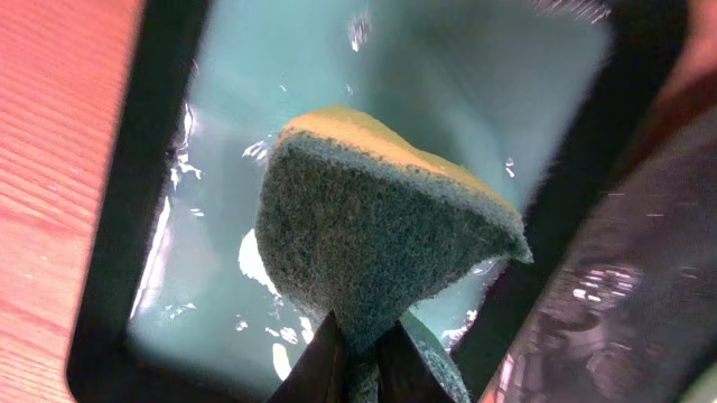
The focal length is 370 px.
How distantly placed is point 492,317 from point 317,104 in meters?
0.144

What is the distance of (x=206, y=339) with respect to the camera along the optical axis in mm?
211

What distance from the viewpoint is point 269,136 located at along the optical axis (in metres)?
0.180

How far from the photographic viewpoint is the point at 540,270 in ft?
0.616

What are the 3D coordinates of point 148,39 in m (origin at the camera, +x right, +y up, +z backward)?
(-0.102, 0.078, -0.172)

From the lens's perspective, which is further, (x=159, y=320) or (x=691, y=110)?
(x=159, y=320)

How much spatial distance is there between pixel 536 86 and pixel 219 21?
0.151 metres

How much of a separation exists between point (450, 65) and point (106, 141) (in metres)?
0.178

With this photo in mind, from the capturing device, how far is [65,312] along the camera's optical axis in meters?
0.215

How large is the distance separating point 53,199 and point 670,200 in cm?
32.1

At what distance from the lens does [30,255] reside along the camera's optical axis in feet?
0.678

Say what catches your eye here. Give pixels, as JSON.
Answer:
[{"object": "green-and-yellow sponge", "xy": [381, 224]}]

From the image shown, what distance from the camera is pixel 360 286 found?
3.27 inches

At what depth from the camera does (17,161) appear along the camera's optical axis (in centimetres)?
19.3

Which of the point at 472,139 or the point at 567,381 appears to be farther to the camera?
the point at 567,381

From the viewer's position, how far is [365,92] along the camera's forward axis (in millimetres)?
172

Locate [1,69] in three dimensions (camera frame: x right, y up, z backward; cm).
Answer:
(-18.1, 6.7, -18.2)

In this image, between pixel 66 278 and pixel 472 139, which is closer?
pixel 472 139
